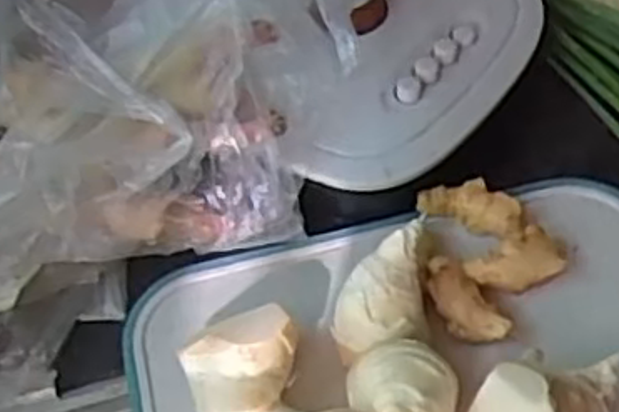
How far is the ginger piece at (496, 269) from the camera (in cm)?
49.9
